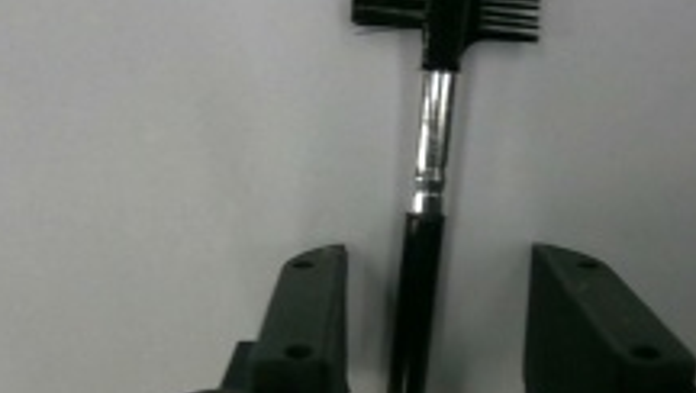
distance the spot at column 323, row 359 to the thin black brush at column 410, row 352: 34 mm
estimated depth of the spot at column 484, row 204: 106 mm
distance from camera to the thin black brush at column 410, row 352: 102 mm
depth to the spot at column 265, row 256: 111 mm
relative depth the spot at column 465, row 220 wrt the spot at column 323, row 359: 33 mm
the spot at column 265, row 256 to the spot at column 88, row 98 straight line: 36 mm
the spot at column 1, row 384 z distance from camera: 123 mm
